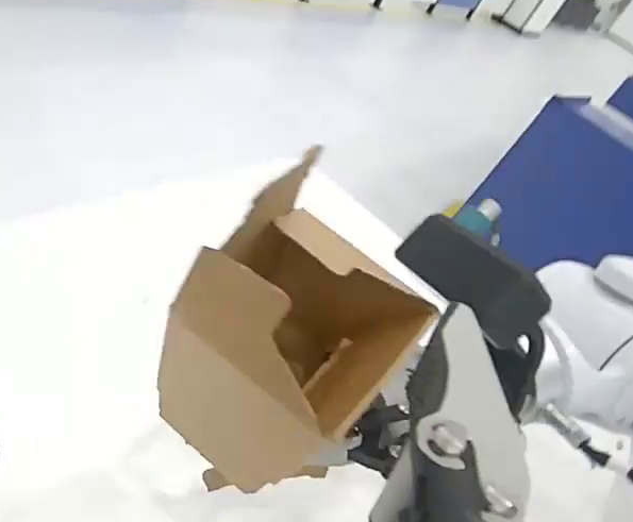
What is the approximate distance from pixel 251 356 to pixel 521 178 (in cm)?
143.4

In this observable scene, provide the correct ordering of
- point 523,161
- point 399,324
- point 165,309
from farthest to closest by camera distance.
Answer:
1. point 523,161
2. point 165,309
3. point 399,324

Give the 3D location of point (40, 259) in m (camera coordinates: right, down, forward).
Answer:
(-0.261, -0.003, 0.448)

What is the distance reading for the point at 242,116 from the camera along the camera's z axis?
96.18 inches

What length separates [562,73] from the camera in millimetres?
5926

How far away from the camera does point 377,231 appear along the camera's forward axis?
0.772 metres

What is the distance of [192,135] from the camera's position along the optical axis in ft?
6.894

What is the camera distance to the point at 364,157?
2.710 metres

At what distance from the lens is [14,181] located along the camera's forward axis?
4.616ft

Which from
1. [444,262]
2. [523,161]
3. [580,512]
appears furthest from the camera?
[523,161]

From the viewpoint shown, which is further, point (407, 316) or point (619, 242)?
point (619, 242)

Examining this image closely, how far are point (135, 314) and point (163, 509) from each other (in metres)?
0.185

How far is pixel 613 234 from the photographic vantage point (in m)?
1.404

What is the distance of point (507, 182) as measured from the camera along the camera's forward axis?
1529mm

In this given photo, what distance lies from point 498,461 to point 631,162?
4.779 feet

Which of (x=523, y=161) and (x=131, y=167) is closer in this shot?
(x=523, y=161)

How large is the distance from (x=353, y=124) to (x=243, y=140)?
3.012 feet

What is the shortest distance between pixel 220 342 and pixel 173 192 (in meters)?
0.448

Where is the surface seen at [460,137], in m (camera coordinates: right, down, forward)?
(0.899, -0.786, 3.586)

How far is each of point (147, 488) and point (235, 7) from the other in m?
3.819

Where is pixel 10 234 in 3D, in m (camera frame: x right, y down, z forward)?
(-0.296, -0.028, 0.450)

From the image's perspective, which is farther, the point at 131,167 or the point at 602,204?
the point at 131,167

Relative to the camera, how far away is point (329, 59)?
11.961 ft
